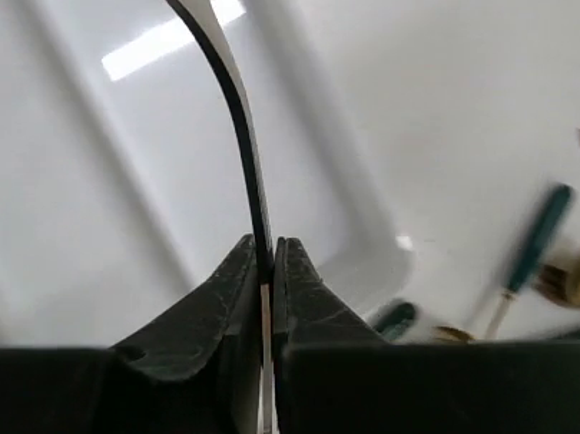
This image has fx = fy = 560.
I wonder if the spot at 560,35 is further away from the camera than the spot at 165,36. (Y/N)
Y
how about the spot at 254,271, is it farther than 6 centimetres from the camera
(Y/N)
Y
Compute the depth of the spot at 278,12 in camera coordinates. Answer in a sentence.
I'd say 29.9 centimetres.
